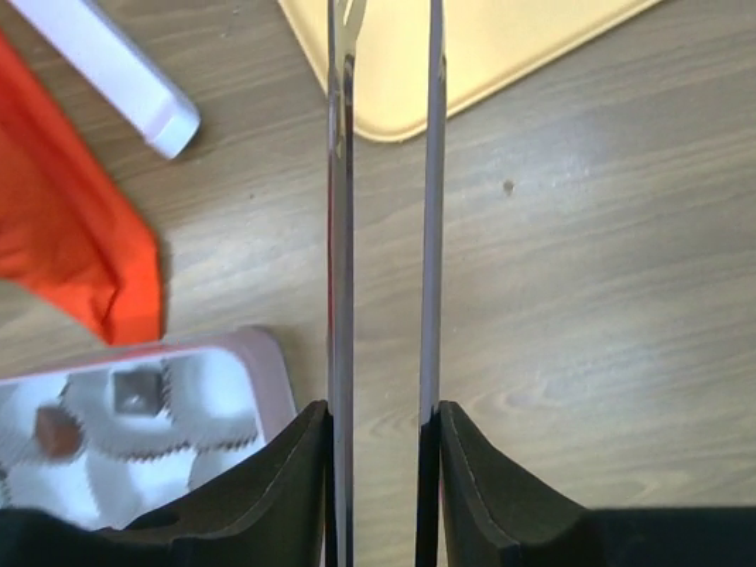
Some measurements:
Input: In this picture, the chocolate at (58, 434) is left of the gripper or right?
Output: Hmm, left.
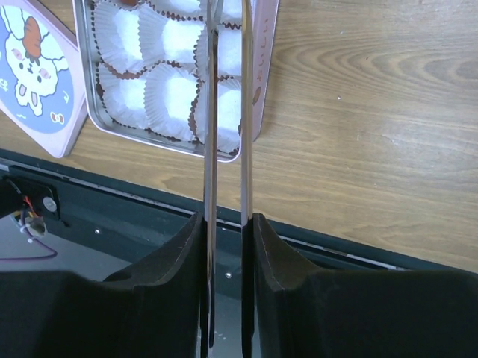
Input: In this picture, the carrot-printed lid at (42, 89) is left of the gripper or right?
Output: Hmm, left.
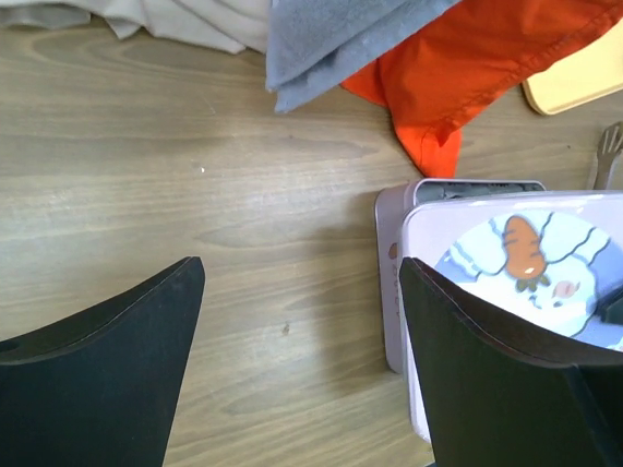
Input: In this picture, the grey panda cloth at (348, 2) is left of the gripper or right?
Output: Hmm, right.
